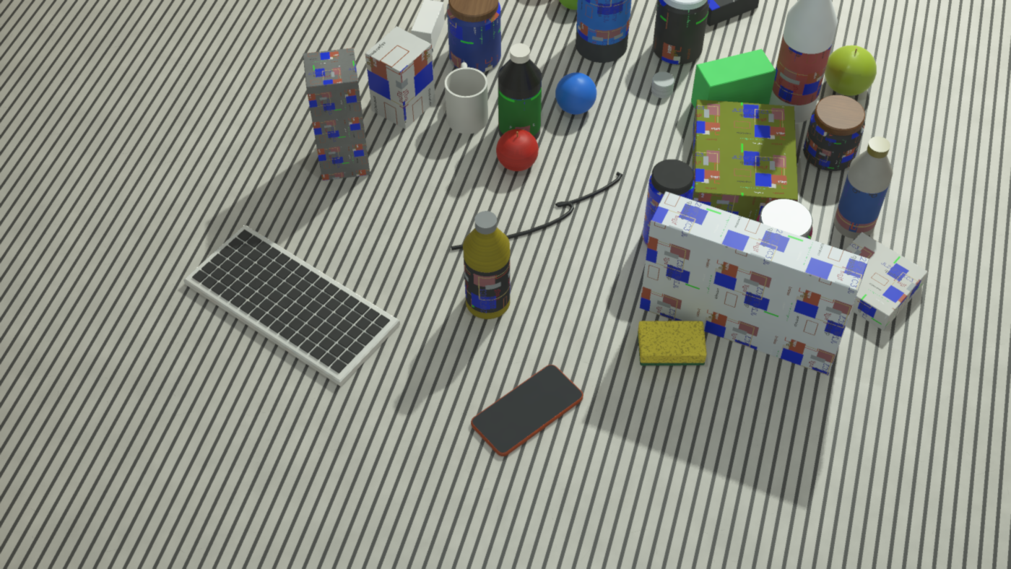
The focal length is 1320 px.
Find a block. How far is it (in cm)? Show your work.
Position in the image: (735, 79)
Opposite edges: (693, 80), (774, 76)
Size in the image = sqrt((774 - 693)^2 + (80 - 76)^2) = 81 px
Actual size: about 12.7 cm
Depth = focal length * actual size / size in the image = 1320 * 12.7 / 81 = 207.0 cm
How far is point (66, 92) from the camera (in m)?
2.177
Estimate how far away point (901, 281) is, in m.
1.889
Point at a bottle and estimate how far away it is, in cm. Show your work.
Position in the image: (519, 93)
Opposite edges: (497, 91), (541, 91)
Size in the image = 541 - 497 = 44 px
Actual size: about 6.6 cm
Depth = focal length * actual size / size in the image = 1320 * 6.6 / 44 = 198.0 cm
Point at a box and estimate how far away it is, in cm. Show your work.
Position in the image: (336, 113)
Opposite edges: (311, 117), (361, 110)
Size in the image = sqrt((361 - 311)^2 + (117 - 110)^2) = 50 px
Actual size: about 7.3 cm
Depth = focal length * actual size / size in the image = 1320 * 7.3 / 50 = 192.7 cm
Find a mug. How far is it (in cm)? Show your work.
Position in the image: (466, 100)
Opposite edges: (465, 63), (468, 133)
Size in the image = sqrt((468 - 465)^2 + (133 - 63)^2) = 70 px
Actual size: about 11.0 cm
Depth = focal length * actual size / size in the image = 1320 * 11.0 / 70 = 207.4 cm
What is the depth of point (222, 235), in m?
1.993
